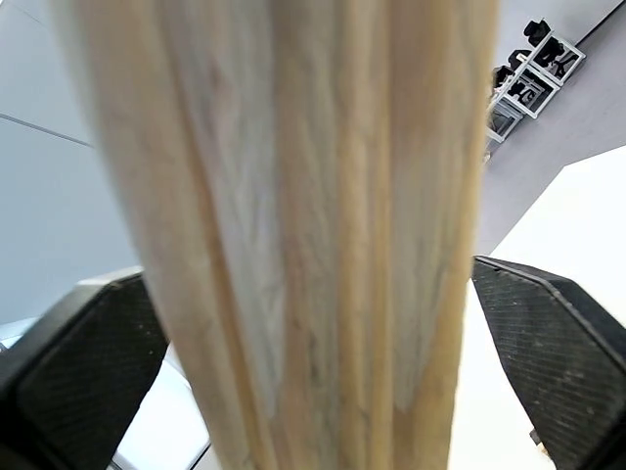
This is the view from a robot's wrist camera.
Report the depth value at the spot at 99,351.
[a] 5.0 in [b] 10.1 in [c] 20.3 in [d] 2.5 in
d
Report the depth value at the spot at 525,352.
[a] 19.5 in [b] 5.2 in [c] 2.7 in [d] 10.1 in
c
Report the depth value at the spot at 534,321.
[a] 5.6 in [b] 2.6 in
b
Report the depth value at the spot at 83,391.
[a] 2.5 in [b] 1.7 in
a
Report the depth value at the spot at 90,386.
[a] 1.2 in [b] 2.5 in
b
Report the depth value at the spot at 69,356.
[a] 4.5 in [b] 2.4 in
b
